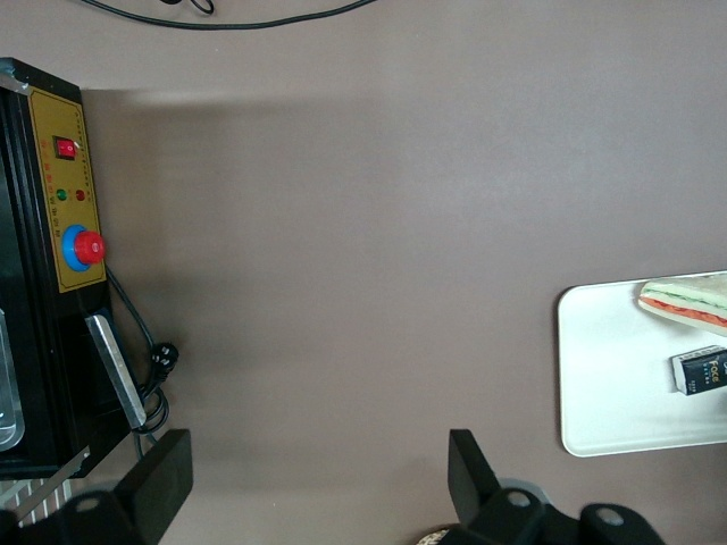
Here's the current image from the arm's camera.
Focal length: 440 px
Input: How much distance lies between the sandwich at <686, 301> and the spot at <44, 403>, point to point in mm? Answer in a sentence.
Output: It's about 745mm.
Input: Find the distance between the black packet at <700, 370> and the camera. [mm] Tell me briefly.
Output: Roughly 604mm.
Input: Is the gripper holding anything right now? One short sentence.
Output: No, the black jaws are open with nothing visible between them.
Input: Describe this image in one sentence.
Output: A wrist-camera view of a plain grey-beige surface with a black machine with a yellow control panel on the left, a white tray with food items on the right, and black gripper jaws at the bottom.
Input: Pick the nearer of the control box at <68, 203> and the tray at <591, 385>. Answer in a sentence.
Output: The control box sits closer.
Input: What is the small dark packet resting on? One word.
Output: Tray
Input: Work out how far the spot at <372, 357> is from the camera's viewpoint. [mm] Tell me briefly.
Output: 615mm or so.
